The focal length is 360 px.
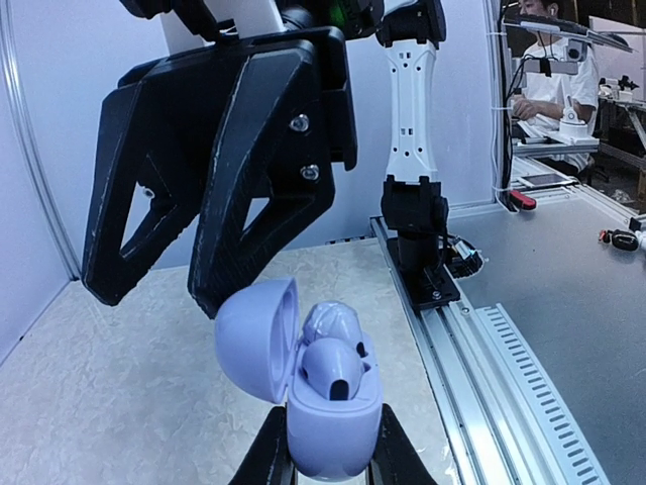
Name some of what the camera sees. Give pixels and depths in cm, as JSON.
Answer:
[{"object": "metal rail", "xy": [474, 334], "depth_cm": 39.5}]

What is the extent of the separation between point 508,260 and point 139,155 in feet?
1.79

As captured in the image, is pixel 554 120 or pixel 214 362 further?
pixel 554 120

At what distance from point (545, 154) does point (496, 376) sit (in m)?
1.00

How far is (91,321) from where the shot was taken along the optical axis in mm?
537

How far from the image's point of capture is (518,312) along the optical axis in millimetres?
411

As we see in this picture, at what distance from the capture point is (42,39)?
51.4 cm

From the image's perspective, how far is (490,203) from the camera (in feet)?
2.35

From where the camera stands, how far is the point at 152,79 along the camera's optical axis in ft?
0.38

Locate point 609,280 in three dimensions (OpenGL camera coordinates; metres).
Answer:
(0.432, -0.056, -0.418)

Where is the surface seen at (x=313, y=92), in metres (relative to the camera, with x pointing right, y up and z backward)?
(-0.003, 0.049, -0.109)

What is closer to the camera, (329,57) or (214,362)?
(329,57)

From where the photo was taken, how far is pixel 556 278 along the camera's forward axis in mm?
452

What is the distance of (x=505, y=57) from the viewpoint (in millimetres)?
569

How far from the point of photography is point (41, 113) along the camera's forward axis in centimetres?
58.8

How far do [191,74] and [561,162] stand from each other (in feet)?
4.24

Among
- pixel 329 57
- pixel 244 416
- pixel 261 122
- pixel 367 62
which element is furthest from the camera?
pixel 367 62

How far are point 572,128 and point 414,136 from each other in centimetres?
101.2
